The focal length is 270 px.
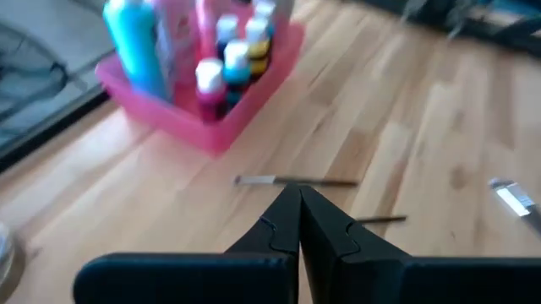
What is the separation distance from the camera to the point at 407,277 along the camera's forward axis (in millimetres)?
35

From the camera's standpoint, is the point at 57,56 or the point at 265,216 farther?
the point at 57,56

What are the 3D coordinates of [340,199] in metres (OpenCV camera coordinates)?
(0.080, 0.054, 0.323)

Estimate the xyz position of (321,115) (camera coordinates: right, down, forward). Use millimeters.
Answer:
(73, -58, 405)

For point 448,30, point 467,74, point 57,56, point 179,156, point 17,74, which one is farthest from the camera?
point 57,56

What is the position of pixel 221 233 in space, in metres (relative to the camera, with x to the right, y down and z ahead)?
(-0.054, 0.083, 0.287)

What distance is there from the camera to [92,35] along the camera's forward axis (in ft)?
6.34

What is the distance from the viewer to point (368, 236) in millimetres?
66

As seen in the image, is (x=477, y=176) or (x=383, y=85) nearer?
(x=477, y=176)

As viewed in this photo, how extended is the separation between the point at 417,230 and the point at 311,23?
1.480 ft

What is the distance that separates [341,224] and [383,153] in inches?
12.88

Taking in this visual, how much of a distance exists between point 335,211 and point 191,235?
23.7 cm

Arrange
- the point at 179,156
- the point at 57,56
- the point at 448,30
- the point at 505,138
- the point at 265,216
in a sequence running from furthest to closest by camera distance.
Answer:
1. the point at 57,56
2. the point at 448,30
3. the point at 505,138
4. the point at 179,156
5. the point at 265,216

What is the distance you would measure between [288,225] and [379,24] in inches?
25.25

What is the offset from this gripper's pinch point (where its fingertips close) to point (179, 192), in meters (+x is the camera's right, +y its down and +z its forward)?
(-0.116, 0.025, 0.202)

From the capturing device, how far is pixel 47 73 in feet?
4.06

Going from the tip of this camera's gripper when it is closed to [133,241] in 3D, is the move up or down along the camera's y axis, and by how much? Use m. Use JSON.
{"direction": "down", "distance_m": 0.069}

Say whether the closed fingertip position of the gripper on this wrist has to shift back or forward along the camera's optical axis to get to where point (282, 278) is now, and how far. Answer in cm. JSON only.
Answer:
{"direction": "back", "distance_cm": 7.5}

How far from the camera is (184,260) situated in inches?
1.41

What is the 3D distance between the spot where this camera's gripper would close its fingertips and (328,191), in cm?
22.8

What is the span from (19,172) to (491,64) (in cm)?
77.5

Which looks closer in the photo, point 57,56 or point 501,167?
point 501,167

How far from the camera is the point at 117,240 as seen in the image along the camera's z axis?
0.27 metres

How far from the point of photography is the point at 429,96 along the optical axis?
452mm

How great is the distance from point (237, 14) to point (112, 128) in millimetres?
269

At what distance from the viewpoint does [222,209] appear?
0.998ft

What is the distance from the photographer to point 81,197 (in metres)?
0.30
